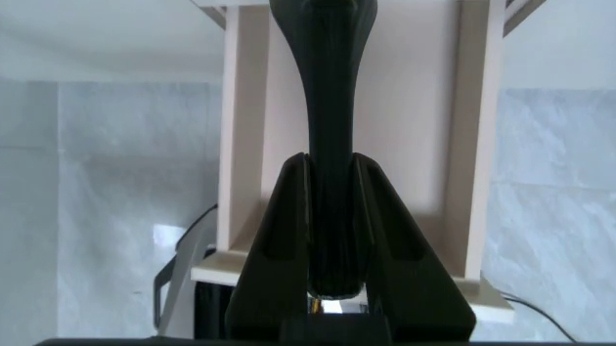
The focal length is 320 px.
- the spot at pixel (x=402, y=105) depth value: 510 millimeters
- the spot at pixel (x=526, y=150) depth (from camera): 797 millimeters
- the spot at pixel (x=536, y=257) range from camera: 820 millimeters
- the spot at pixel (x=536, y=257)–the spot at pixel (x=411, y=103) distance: 621 millimeters
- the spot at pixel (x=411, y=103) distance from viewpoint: 508 millimeters
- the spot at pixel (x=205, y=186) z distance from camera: 980 millimeters
